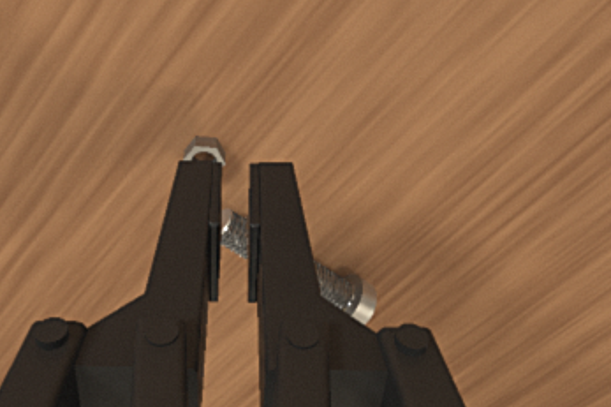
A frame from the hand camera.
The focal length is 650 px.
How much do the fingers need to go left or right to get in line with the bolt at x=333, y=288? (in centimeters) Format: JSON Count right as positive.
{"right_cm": 2.7}

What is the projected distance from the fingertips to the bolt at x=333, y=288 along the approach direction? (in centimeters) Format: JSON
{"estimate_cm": 2.7}

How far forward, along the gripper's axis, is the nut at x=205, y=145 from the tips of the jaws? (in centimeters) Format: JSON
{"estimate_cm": 3.1}

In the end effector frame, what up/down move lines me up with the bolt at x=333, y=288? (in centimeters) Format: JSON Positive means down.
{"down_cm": 5.1}

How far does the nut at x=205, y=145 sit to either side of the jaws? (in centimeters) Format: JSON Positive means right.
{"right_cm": -0.8}

